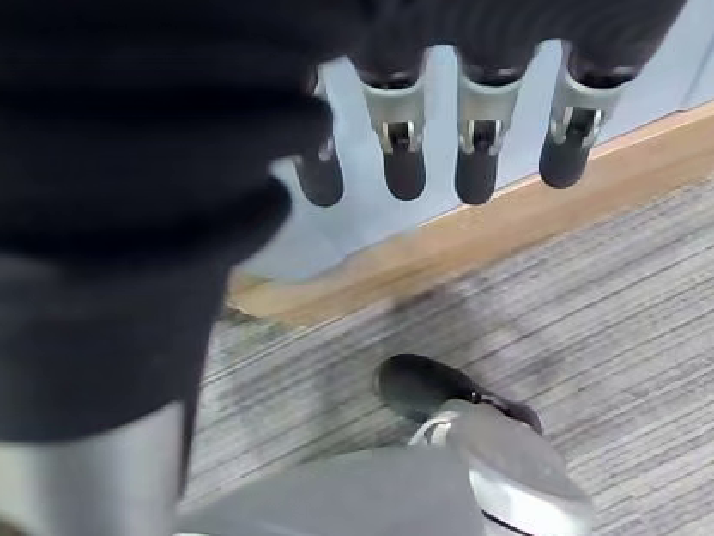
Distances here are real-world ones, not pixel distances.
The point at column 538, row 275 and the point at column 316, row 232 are 31.6 cm apart.
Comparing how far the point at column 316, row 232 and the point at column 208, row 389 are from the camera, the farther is the point at column 208, row 389.
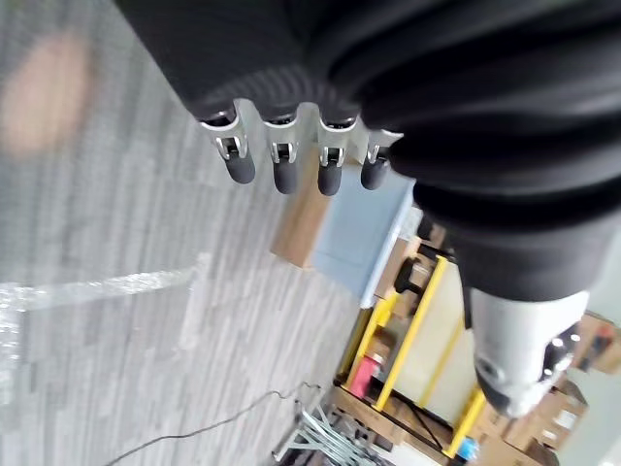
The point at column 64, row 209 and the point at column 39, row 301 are 21.4 cm apart.
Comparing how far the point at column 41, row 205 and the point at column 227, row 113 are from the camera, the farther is the point at column 41, row 205.
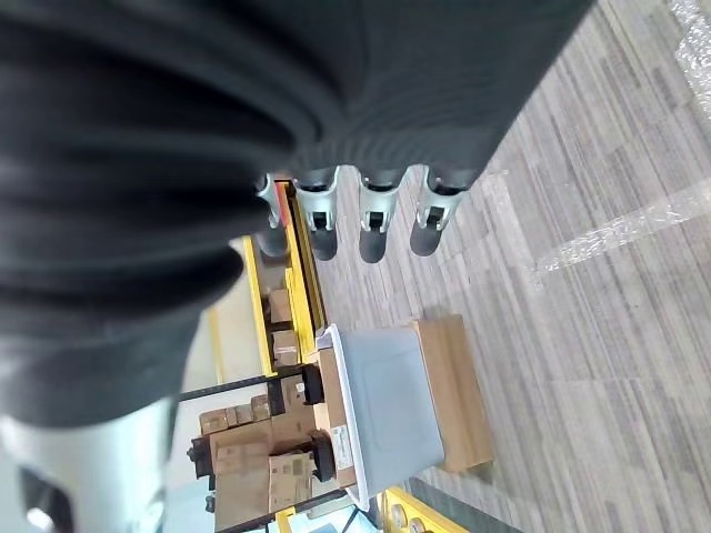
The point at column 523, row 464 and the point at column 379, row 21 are 131.5 cm apart.
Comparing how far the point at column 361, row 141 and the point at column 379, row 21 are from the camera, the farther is the point at column 361, row 141.
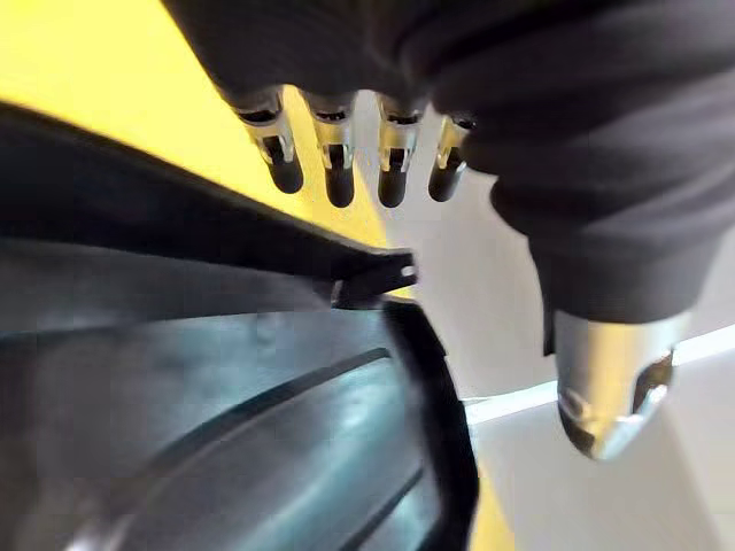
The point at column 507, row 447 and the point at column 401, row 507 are 53.3 cm apart.
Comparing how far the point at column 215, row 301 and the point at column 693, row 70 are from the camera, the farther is the point at column 215, row 301.
